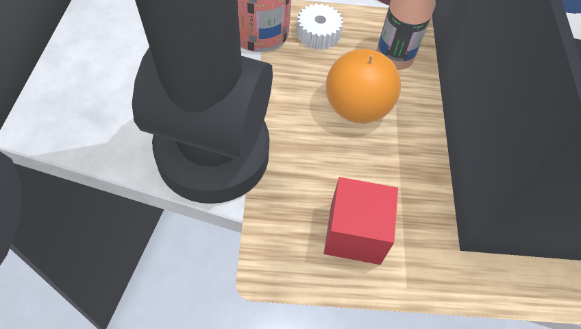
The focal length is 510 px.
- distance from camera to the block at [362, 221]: 45 centimeters
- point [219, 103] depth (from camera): 41 centimeters
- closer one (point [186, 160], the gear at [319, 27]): point [186, 160]
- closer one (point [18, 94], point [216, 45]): point [18, 94]
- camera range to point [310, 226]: 50 centimeters
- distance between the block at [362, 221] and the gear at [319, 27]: 27 centimeters
